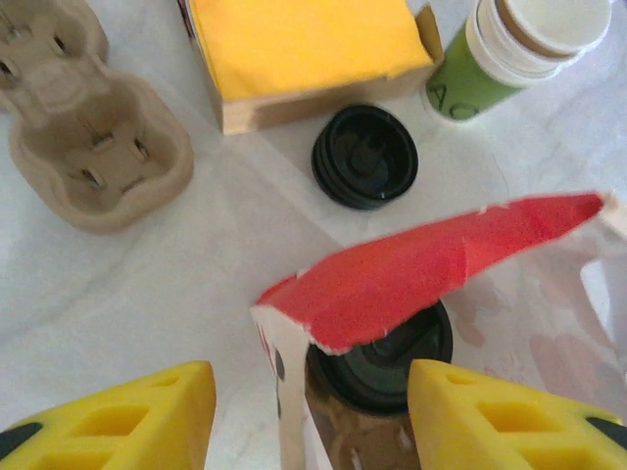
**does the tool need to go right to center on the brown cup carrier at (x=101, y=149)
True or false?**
False.

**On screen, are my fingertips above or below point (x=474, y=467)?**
Above.

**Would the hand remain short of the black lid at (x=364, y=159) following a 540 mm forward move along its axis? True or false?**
False.

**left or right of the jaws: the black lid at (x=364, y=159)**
right

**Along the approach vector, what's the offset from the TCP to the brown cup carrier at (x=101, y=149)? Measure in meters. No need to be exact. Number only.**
0.24

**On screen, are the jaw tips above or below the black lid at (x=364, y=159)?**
Below.

